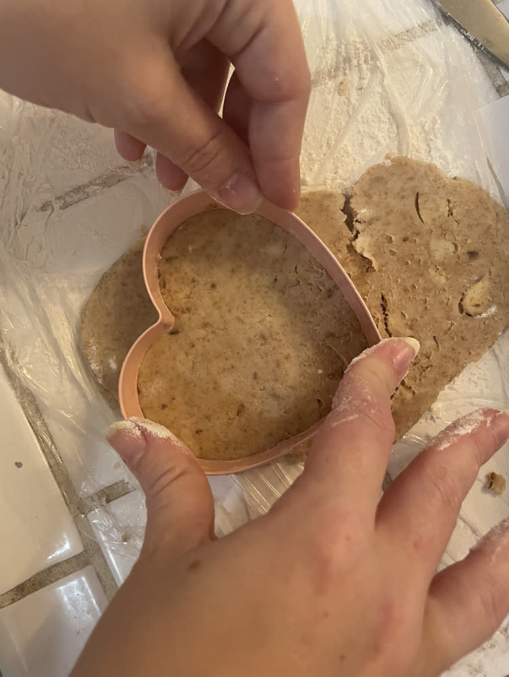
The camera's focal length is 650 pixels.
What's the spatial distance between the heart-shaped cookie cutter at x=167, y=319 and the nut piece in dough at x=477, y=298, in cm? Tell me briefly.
About 9.6 cm apart.
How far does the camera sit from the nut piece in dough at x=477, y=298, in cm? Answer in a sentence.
It's roughly 20.4 cm from the lens.
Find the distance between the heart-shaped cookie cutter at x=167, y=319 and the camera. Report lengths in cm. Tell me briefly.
Somewhere near 19.9 cm.
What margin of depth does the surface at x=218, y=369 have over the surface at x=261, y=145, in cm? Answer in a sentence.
The gap is 3.6 cm.
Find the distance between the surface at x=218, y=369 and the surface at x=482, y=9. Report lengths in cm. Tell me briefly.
About 14.7 cm apart.
